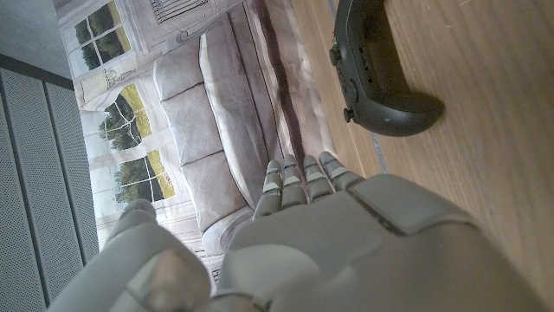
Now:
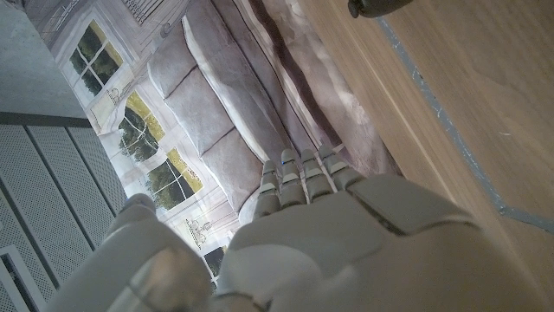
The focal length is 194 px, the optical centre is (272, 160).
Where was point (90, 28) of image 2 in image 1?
[107, 6]
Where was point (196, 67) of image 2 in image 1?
[201, 83]
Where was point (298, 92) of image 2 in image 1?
[289, 136]
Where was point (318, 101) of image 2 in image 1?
[305, 150]
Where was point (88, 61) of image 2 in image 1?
[94, 36]
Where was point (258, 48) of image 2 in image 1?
[264, 86]
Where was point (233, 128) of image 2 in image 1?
[221, 151]
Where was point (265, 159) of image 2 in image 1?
[244, 188]
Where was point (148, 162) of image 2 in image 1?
[125, 153]
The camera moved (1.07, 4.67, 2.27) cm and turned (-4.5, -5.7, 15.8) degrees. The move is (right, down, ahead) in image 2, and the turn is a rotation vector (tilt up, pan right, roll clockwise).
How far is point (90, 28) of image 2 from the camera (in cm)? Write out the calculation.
Same point in image 1: (107, 6)
Lens distortion: small, but non-square pixels can throw off triangulation
Depth by eye ≈ 68.7 cm
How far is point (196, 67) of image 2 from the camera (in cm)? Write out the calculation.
Same point in image 1: (201, 83)
Lens distortion: small, but non-square pixels can throw off triangulation
Depth by eye ≈ 53.8 cm
